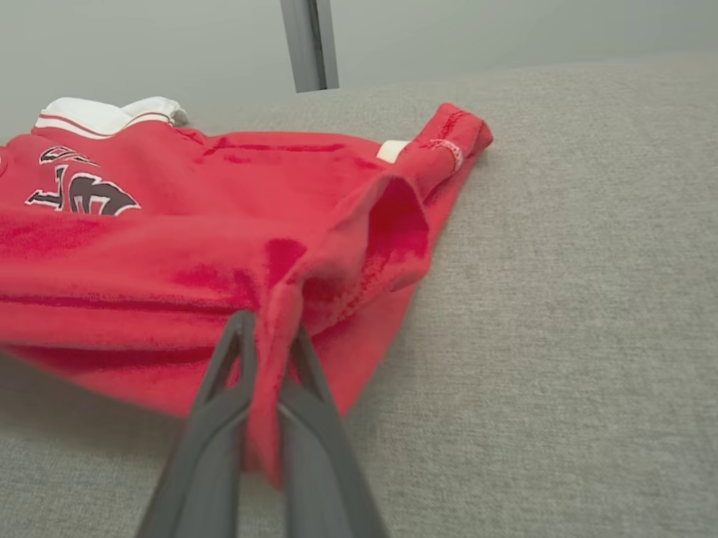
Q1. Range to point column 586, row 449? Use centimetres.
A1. 15.6 centimetres.

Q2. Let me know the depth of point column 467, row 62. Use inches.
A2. 27.7 inches.

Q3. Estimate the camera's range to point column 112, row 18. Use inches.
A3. 27.3 inches.

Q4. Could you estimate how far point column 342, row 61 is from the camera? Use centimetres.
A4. 71.9 centimetres.

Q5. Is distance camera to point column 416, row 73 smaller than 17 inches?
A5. No.

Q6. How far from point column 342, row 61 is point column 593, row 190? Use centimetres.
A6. 55.1 centimetres.

